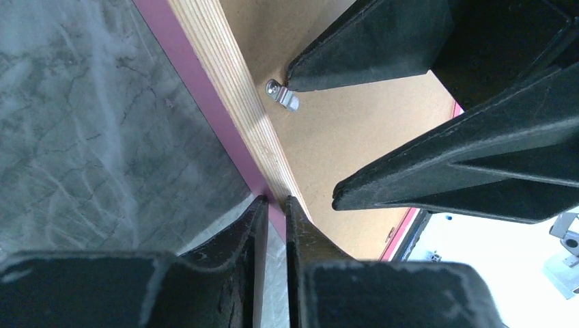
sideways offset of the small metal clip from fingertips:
0.002 m right.
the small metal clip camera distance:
0.135 m.
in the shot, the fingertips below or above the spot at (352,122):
Below.
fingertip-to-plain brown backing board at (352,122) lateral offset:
0.049 m right.
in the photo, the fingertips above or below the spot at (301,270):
Above.
